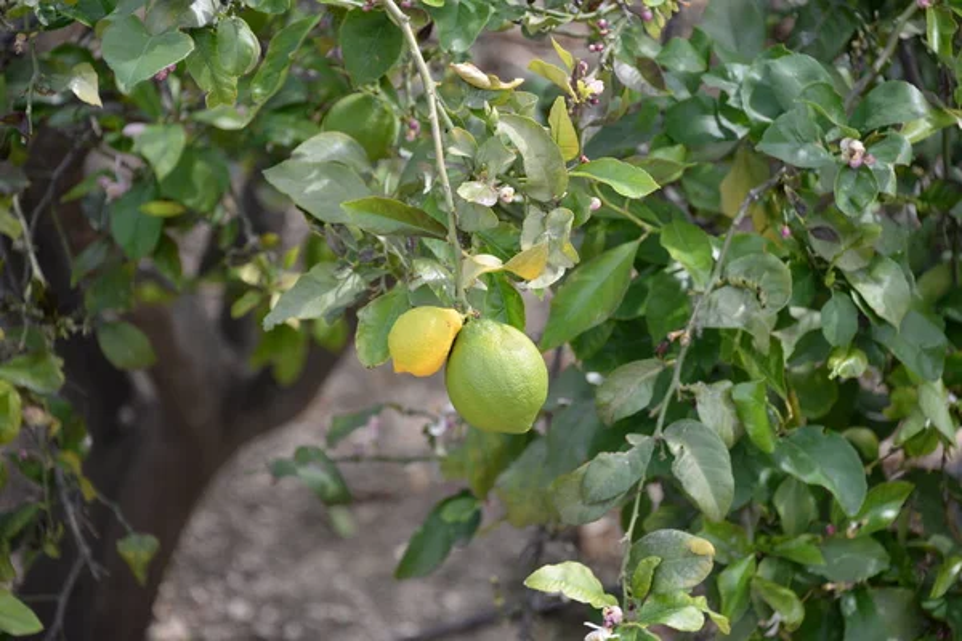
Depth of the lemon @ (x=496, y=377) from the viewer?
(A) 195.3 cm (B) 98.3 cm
B
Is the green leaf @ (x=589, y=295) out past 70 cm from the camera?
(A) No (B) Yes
B
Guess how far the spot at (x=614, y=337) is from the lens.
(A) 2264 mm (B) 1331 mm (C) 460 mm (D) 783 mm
B
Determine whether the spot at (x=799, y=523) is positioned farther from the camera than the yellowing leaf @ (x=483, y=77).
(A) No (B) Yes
B
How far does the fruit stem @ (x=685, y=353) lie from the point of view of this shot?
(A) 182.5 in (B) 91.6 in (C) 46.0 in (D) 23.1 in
C
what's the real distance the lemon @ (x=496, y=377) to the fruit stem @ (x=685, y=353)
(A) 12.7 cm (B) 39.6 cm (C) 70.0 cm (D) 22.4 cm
D
